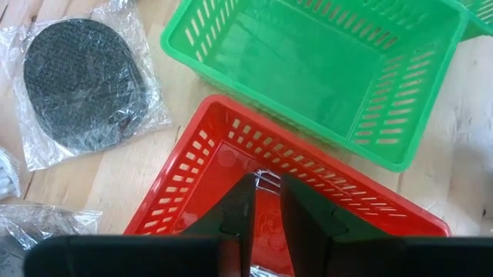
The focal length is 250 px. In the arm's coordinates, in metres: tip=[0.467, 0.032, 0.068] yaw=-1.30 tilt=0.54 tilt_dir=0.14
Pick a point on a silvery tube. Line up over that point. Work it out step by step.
Silvery tube: at (266, 180)
Where the gripper would land: (254, 185)
Error right in the image ≈ 0.008 m
Error up in the image ≈ 0.004 m
Image right, in the arm's axes = (cos(yaw), sin(yaw)) = (cos(-1.30), sin(-1.30)) = (0.267, -0.964)
Image up, in the arm's axes = (-sin(yaw), cos(yaw)) = (0.964, 0.267)
Move = error right × image right + error up × image up = 0.008 × (0.267, -0.964) + 0.004 × (0.964, 0.267) = (0.006, -0.007) m
Goal = tip + move = (0.467, 0.032) + (0.006, -0.007) = (0.473, 0.025) m
Length of the move = √(0.006² + (-0.007)²) = 0.009 m
Lined up to begin with (within 0.02 m)? 0.009 < 0.02, so yes
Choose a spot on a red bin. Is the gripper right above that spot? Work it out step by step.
Red bin: at (208, 158)
Where the gripper would land: (254, 185)
Error right in the image ≈ -0.034 m
Error up in the image ≈ 0.019 m
Image right, in the arm's axes = (cos(yaw), sin(yaw)) = (cos(-1.30), sin(-1.30)) = (0.267, -0.964)
Image up, in the arm's axes = (-sin(yaw), cos(yaw)) = (0.964, 0.267)
Move = error right × image right + error up × image up = -0.034 × (0.267, -0.964) + 0.019 × (0.964, 0.267) = (0.009, 0.038) m
Goal = tip + move = (0.467, 0.032) + (0.009, 0.038) = (0.476, 0.070) m
Length of the move = √(0.009² + 0.038²) = 0.039 m
Lined up (within 0.02 m)? 0.039 ≥ 0.02, so no
